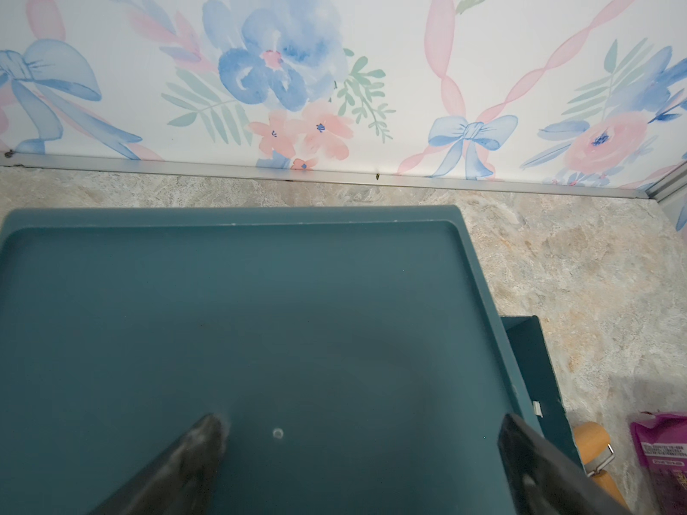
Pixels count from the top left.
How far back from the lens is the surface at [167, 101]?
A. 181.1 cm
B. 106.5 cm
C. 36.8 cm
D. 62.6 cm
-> C
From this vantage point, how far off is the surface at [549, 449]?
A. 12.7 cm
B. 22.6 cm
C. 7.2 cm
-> C
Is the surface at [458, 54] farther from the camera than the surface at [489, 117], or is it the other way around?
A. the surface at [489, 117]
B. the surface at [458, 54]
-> A
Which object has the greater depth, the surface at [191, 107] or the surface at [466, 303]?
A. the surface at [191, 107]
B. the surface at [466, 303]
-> A
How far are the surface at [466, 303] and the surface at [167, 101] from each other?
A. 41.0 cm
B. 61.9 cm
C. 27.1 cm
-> A
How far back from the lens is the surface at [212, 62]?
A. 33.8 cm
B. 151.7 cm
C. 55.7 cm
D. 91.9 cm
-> A
